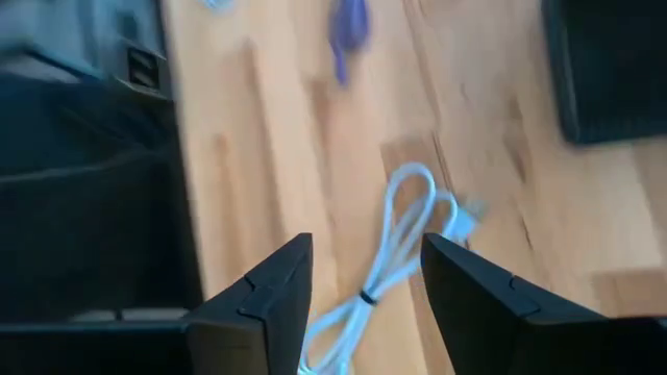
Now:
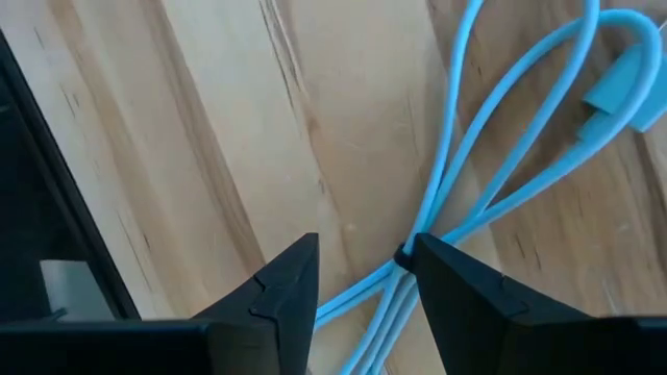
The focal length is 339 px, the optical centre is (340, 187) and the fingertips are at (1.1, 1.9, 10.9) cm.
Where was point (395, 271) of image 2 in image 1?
[359, 300]
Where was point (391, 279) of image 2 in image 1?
[357, 305]
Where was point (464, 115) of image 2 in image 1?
[395, 220]
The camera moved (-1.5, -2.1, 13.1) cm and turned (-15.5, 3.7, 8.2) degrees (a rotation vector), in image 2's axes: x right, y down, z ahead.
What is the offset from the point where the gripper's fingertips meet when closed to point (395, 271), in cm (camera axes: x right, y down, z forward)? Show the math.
In image 1: (359, 300)
Lens distortion: small
Corrected for the turn = (359, 300) rotated by (15.5, -3.7, -8.2) degrees = (345, 202)
Parallax in y = 202 - 271 = -69 px
Pixels from centre = 202 - 187 = 15 px
Depth = (focal length × move down - pixels from centre × move ahead) / parallax = (339 × (-2.1) - 15 × 13.1) / (-69) = (-711.9 - 196.5) / (-69) = -908.4 / (-69) = 13.2 cm
Right of the camera = (x - centre x) × depth / focal length = (395 - 340) × 13.2 / 339 = 2.1 cm
Down from the camera = (y - centre y) × depth / focal length = (271 - 187) × 13.2 / 339 = 3.3 cm
Offset = (right, down, depth) - fingertips = (2.1, 3.3, 13.2) - (1.1, 1.9, 10.9) = (1.0, 1.4, 2.3) cm
Would the fingertips close on that exact spot? no
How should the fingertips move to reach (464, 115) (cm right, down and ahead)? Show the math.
In image 1: (395, 220)
Lens distortion: small
Corrected for the turn = (395, 220) rotated by (15.5, -3.7, -8.2) degrees = (371, 121)
Parallax in x = 371 - 464 = -93 px
Pixels from centre = 371 - 340 = 31 px
Depth = (focal length × move right - pixels from centre × move ahead) / parallax = (339 × (-1.5) - 31 × 13.1) / (-93) = (-508.5 - 406.1) / (-93) = -914.6 / (-93) = 9.8 cm
Right of the camera = (x - centre x) × depth / focal length = (464 - 340) × 9.8 / 339 = 3.6 cm
Down from the camera = (y - centre y) × depth / focal length = (115 - 187) × 9.8 / 339 = -2.1 cm
Offset = (right, down, depth) - fingertips = (3.6, -2.1, 9.8) - (1.1, 1.9, 10.9) = (2.5, -4.0, -1.1) cm
Would the fingertips close on that exact spot? no
